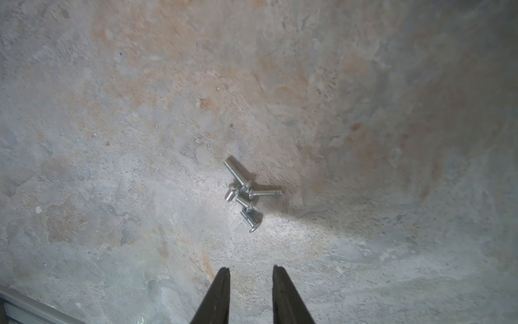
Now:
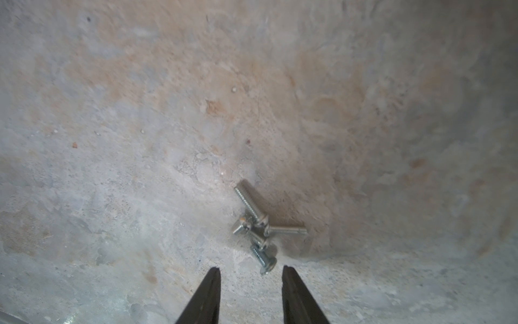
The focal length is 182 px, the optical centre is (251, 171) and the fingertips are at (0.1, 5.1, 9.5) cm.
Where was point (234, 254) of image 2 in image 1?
[229, 221]
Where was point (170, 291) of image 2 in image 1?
[180, 263]
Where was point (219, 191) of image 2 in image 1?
[214, 167]
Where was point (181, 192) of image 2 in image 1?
[185, 171]
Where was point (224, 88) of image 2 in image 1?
[211, 88]
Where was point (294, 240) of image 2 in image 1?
[274, 203]
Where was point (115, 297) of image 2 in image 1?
[135, 276]
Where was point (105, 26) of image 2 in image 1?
[131, 57]
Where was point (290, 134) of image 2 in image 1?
[260, 116]
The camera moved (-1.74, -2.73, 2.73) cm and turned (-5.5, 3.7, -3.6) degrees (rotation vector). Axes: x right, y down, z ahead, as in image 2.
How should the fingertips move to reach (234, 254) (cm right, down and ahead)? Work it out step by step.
Same point in image 1: (229, 221)
Lens distortion: small
With the camera's turn undone = (229, 221) rotated by (5.5, -3.7, 3.6) degrees = (215, 201)
Shift in y = 201 - 254 = -53 px
Pixels from centre = 201 - 171 = 30 px
Depth = (focal length × move down - pixels from centre × move ahead) / shift = (182 × (-2.73) - 30 × 2.73) / (-53) = (-496.86 - 81.9) / (-53) = -578.76 / (-53) = 10.9 cm
Right of the camera ≈ -1.0 cm
Down from the camera ≈ 4.6 cm
From the fingertips = (right, down, depth) - fingertips = (-1.0, 4.6, 10.9) - (0.1, 5.1, 9.5) = (-1.1, -0.5, 1.4) cm
Between the fingers? maybe
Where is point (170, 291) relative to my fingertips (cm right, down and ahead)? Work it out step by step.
Same point in image 1: (180, 263)
Lens distortion: small
With the camera's turn undone = (180, 263) rotated by (5.5, -3.7, 3.6) degrees = (164, 239)
Shift in y = 239 - 291 = -52 px
Pixels from centre = 239 - 171 = 68 px
Depth = (focal length × move down - pixels from centre × move ahead) / shift = (182 × (-2.73) - 68 × 2.73) / (-52) = (-496.86 - 185.64) / (-52) = -682.5 / (-52) = 13.1 cm
Right of the camera ≈ -5.8 cm
Down from the camera ≈ 8.0 cm
From the fingertips = (right, down, depth) - fingertips = (-5.8, 8.0, 13.1) - (0.1, 5.1, 9.5) = (-5.9, 2.9, 3.6) cm
Between the fingers? no
